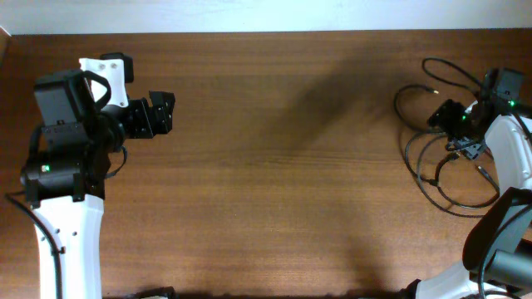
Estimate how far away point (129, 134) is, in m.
0.571
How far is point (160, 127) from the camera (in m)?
0.601
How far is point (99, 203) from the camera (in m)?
0.450
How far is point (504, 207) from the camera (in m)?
0.458
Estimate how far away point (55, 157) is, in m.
0.433
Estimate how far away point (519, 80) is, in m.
0.660
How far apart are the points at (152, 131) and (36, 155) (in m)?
0.176
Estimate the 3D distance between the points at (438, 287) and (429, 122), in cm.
35.1
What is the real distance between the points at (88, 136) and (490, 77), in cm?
67.8
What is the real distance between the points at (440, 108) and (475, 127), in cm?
12.5
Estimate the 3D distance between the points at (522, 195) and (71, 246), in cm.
51.7
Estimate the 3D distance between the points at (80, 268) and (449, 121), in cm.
71.5
